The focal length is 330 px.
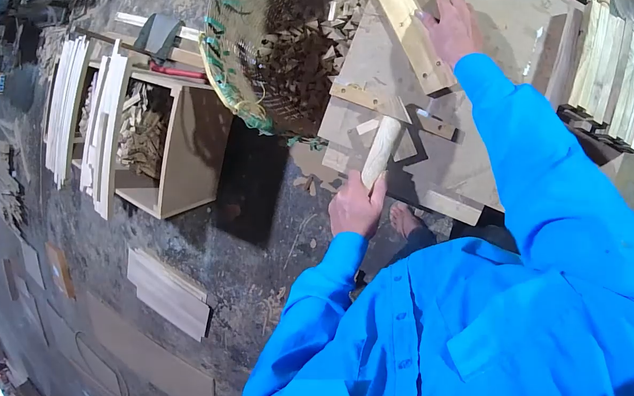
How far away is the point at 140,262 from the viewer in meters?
2.043

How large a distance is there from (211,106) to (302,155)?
486mm

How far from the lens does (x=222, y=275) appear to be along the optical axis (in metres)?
1.831

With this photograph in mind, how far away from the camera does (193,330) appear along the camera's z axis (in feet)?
6.549

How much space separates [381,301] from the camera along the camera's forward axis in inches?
15.86

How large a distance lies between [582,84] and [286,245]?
147.0cm

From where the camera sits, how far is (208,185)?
148.5cm

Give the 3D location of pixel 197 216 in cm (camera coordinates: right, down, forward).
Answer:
(-68.3, 11.0, 179.5)

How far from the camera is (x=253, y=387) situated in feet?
1.135

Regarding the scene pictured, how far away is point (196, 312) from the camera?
1.948 meters

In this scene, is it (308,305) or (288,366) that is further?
(308,305)

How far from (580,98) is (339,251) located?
1.648 feet

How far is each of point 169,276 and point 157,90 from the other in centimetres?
115.0

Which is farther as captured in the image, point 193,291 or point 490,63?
point 193,291

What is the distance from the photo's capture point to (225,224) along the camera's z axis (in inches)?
68.54

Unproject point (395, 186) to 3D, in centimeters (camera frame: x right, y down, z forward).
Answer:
(15.5, -2.3, 63.7)

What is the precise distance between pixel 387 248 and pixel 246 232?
28.91 inches

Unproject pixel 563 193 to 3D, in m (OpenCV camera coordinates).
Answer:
(0.254, -0.002, 0.273)

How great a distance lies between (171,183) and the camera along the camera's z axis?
121.8 centimetres

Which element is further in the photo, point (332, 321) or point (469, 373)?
point (332, 321)

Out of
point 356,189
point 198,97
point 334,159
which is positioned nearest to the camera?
point 356,189

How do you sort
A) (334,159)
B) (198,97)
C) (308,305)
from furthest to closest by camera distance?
(198,97) → (334,159) → (308,305)

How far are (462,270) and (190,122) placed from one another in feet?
3.800
